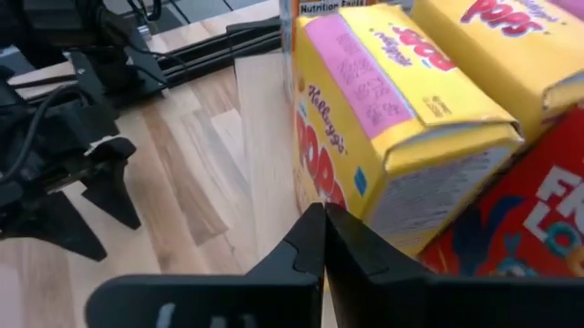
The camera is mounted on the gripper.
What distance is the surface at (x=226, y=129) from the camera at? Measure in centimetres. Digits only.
44.1

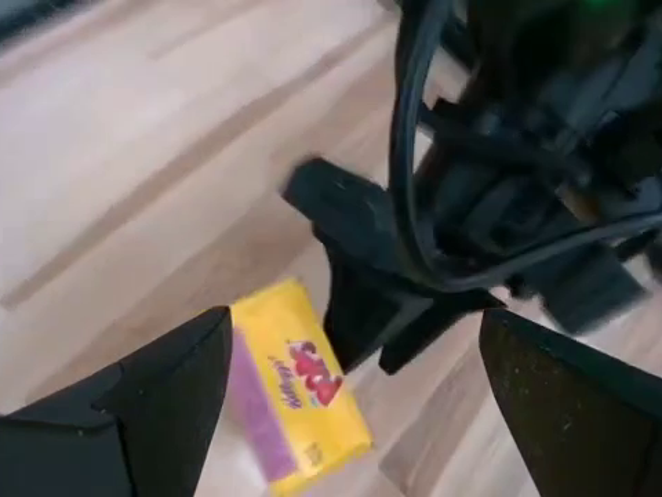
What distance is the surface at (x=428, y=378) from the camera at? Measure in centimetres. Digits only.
30.5

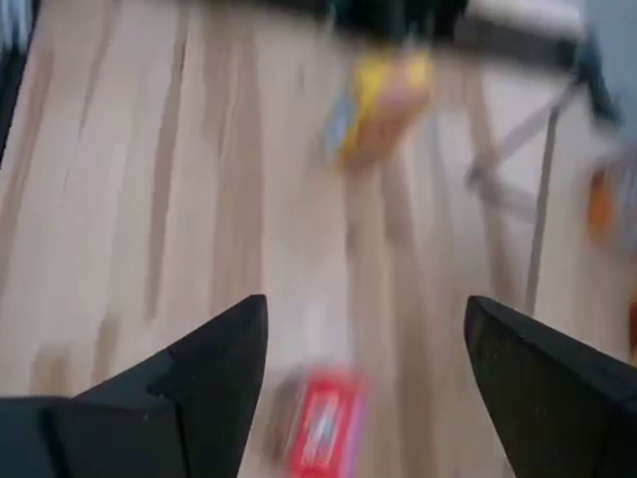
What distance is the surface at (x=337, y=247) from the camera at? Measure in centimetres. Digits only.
44.3

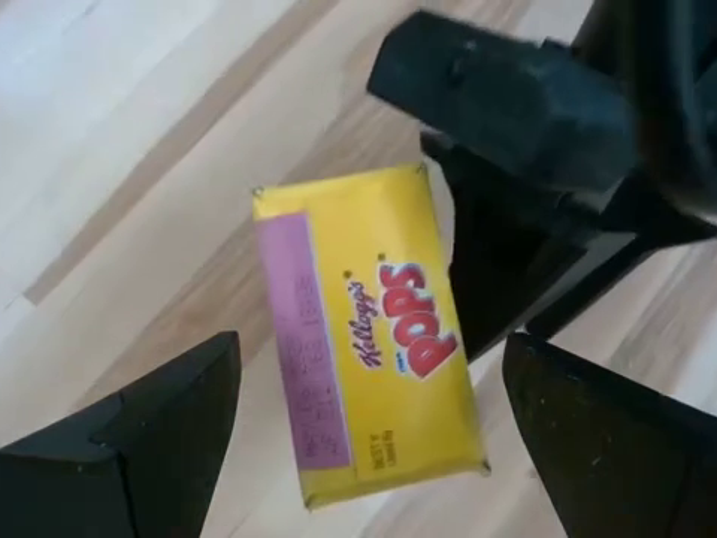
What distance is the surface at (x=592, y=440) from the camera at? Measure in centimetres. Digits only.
7.9

